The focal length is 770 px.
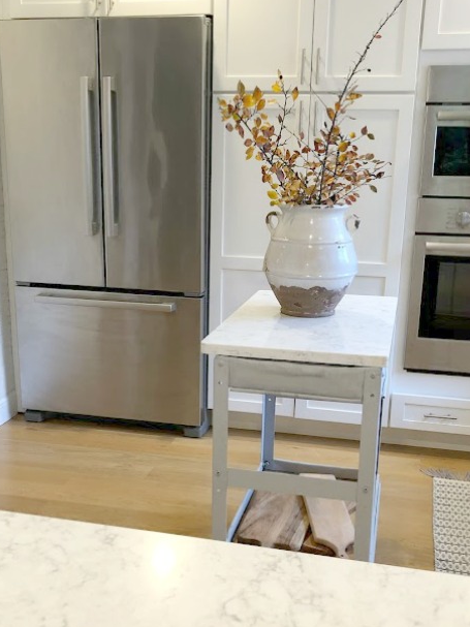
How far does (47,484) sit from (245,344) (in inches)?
54.5

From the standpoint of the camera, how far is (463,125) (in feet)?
9.85

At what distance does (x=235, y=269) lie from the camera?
10.9ft

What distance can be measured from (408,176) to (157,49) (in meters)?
1.11

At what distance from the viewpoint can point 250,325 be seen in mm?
2078

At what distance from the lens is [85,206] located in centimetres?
329

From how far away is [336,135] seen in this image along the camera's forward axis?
74.4 inches

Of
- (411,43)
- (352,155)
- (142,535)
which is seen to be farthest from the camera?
(411,43)

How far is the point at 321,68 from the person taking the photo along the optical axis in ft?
10.2

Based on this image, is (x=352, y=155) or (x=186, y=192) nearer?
(x=352, y=155)

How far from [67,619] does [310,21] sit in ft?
9.41

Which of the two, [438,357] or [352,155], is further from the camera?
[438,357]

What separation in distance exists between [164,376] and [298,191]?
5.03ft

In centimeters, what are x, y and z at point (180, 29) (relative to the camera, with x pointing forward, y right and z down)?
(308, -22, -111)

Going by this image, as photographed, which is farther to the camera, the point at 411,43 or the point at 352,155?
the point at 411,43

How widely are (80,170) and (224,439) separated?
5.50 ft

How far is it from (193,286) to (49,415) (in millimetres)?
1007

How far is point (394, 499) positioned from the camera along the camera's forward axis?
2.86 metres

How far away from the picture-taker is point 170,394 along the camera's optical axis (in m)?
3.40

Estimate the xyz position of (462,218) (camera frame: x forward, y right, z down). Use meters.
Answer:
(3.05, 0.88, -0.37)

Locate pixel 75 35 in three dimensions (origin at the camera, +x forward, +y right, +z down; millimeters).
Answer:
(3176, -646, -1122)

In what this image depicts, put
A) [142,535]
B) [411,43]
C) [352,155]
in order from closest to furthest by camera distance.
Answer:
[142,535]
[352,155]
[411,43]

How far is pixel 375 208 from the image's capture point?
3.15 metres
